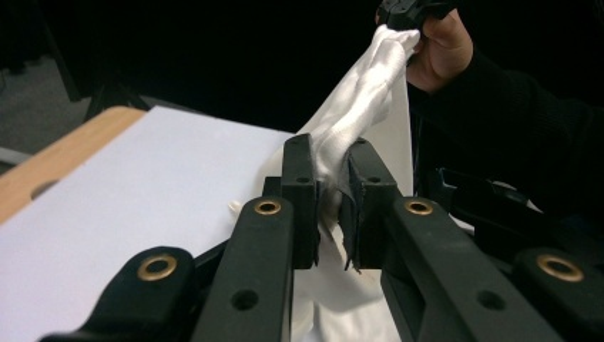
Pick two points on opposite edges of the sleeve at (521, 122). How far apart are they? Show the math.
Physical size ≈ 12.7 cm
Opposite edges: (496, 177), (539, 86)
Size in the image = √((539 - 496)² + (177 - 86)²) = 101 px
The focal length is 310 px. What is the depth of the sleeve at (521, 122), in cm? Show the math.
Distance from the camera = focal length · physical size / size in the image = 310 · 12.7 / 101 = 39.0 cm
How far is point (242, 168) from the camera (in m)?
0.49
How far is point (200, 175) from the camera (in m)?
0.46
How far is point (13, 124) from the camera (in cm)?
154.3
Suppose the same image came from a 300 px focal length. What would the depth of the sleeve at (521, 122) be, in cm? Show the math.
Distance from the camera = focal length · physical size / size in the image = 300 · 12.7 / 101 = 37.7 cm
